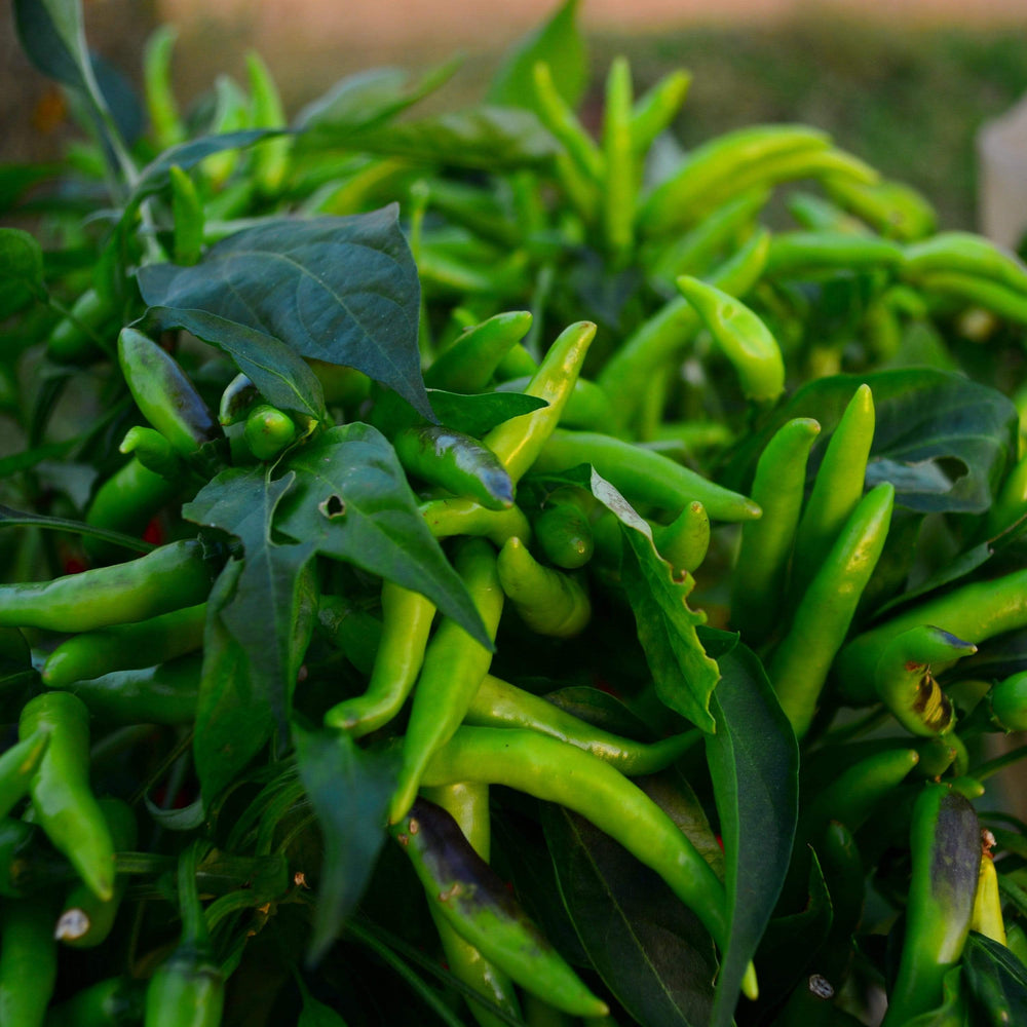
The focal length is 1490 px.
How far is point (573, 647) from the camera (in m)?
0.365
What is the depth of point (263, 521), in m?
0.294
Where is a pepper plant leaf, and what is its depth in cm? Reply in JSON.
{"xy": [250, 624], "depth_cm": 27.7}
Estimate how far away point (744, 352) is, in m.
0.376
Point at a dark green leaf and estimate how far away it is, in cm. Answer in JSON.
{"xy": [912, 435], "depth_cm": 38.8}
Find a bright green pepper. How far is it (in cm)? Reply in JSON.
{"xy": [69, 789], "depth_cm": 29.4}
